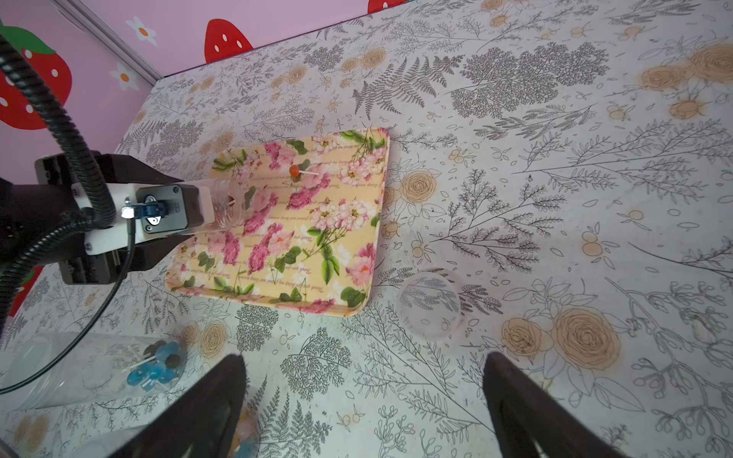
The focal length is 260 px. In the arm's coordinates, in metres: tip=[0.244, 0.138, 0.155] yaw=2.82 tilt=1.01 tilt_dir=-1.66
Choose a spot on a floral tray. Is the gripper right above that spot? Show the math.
Floral tray: at (296, 260)
Going straight down, the gripper lands at: (422, 374)
Gap right in the picture ≈ -0.133 m
Gap up in the picture ≈ 0.109 m
Picture right, in the arm's axes = (cos(yaw), sin(yaw)) = (cos(2.82), sin(2.82)) = (-0.949, 0.316)
Picture up, in the arm's axes = (-sin(yaw), cos(yaw)) = (-0.316, -0.949)
Move = gap right · picture right + gap up · picture up = -0.133 · (-0.949, 0.316) + 0.109 · (-0.316, -0.949) = (0.092, -0.145) m
Target = tip + move = (0.244, 0.138) + (0.092, -0.145) = (0.336, -0.007) m
Length of the move = √(0.092² + (-0.145)²) = 0.172 m
Lined up (within 0.02 m)? 0.172 ≥ 0.02, so no
